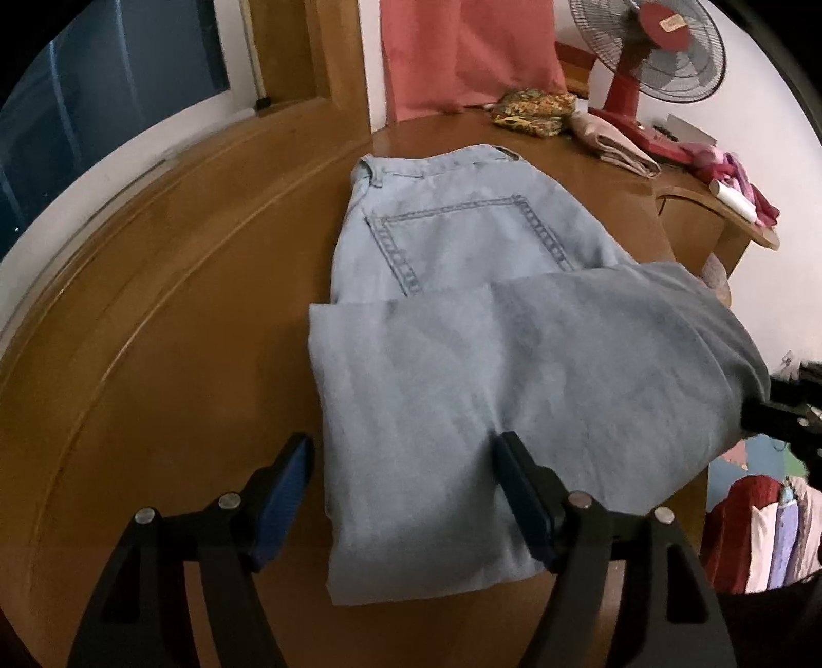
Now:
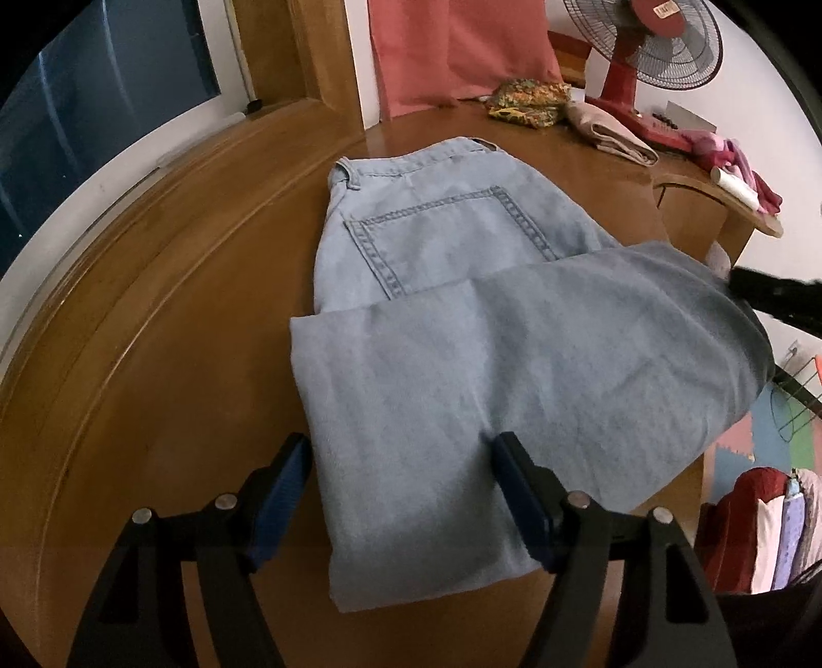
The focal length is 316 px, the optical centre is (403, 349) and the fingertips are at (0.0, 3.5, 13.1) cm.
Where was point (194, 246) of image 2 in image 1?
[199, 241]
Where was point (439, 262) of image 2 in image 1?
[458, 264]
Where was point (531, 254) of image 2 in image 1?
[548, 263]
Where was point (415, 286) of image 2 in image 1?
[433, 285]
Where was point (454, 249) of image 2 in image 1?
[473, 253]
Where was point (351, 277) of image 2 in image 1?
[369, 272]
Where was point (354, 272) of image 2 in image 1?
[372, 268]
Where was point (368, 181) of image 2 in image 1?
[391, 179]
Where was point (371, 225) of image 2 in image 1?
[392, 223]
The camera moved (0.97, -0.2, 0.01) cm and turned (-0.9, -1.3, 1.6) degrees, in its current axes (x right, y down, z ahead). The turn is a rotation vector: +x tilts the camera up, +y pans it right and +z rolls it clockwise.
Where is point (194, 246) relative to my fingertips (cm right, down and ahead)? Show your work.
In image 1: (199, 241)
Lens distortion: too large to triangulate
Depth by eye ≈ 23.0 cm
Right of the camera ≈ -19.0 cm
Down from the camera ≈ -9.3 cm
Offset = (right, down, depth) - fingertips = (-19.0, -9.3, 23.0) - (0.0, 3.5, 13.1) = (-19.0, -12.8, 9.9) cm
Between the fingers? no
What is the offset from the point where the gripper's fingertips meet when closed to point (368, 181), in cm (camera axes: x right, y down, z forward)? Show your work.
In image 1: (391, 179)
Lens distortion: too large to triangulate
Depth by eye ≈ 23.5 cm
Right of the camera ≈ -2.9 cm
Down from the camera ≈ -13.9 cm
Offset = (right, down, depth) - fingertips = (-2.9, -13.9, 23.5) - (0.0, 3.5, 13.1) = (-2.9, -17.4, 10.4) cm
Between the fingers? no
